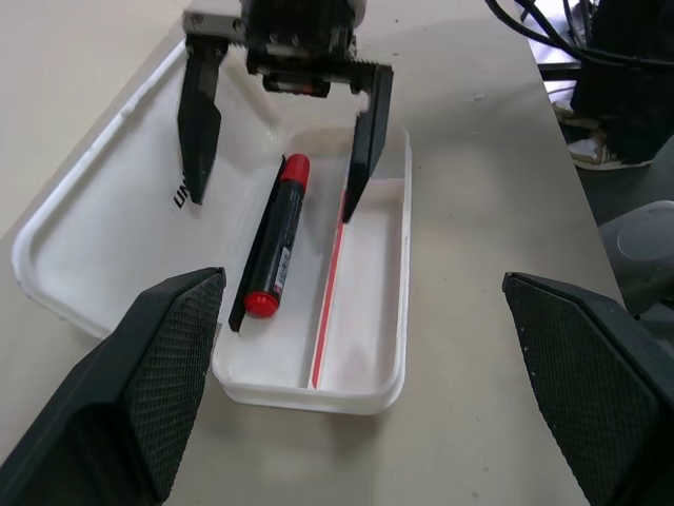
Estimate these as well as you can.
Find the distance between the red marker and the camera. I need it in cm. That's 23.0 cm.
From this photo, how wide is the red marker in cm? Something like 1.6 cm.
